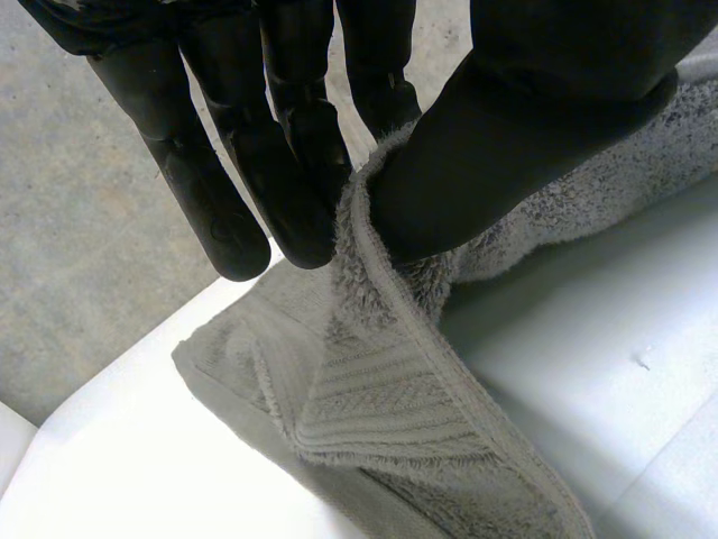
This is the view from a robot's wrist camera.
Prompt: depth of the spot at x=83, y=183
In cm, please.
Response: I'd estimate 52.0 cm.

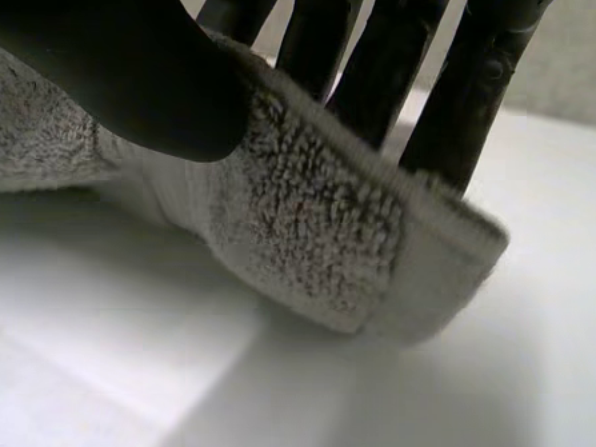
Prompt: depth of the spot at x=526, y=76
In cm, please.
Response: I'd estimate 57.2 cm.

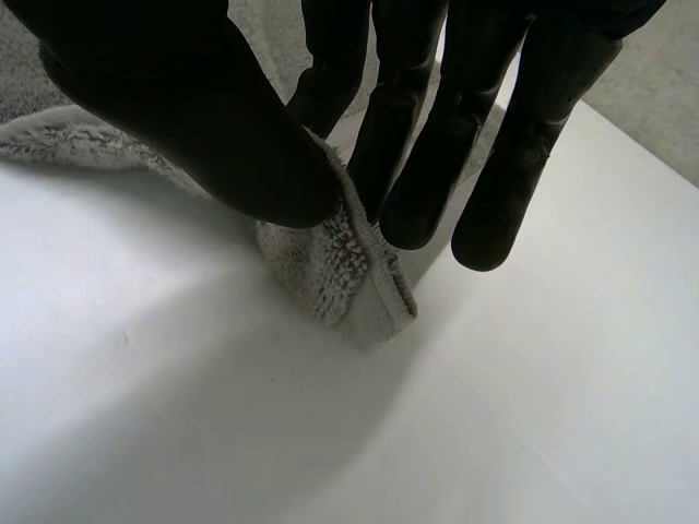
Prompt: depth of the spot at x=677, y=211
In cm, please.
Response: I'd estimate 46.6 cm.

